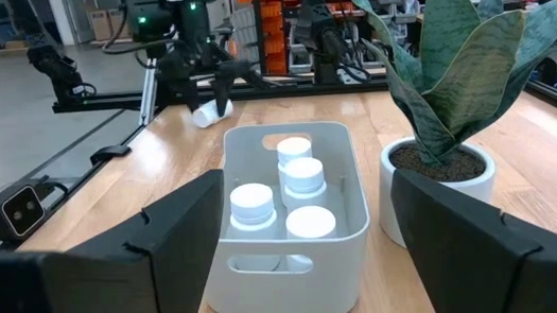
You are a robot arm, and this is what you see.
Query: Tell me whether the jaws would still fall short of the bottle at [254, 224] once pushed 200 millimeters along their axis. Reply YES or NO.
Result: NO
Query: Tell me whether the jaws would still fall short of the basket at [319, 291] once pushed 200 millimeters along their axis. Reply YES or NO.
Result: NO
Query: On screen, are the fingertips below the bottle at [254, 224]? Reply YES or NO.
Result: NO.
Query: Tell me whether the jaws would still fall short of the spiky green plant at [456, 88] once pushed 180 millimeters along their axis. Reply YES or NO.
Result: NO
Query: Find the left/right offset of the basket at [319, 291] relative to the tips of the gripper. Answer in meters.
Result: 0.022 meters to the right, approximately.
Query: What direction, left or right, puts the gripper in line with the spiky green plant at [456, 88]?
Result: For the spiky green plant at [456, 88], it's right.
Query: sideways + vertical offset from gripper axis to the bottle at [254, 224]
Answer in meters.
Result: The in-plane displacement from the gripper axis to the bottle at [254, 224] amounts to 0.026 meters to the left and 0.115 meters down.
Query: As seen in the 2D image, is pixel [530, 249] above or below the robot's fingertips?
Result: Pixel [530, 249] appears below the robot's fingertips in the 2D image.
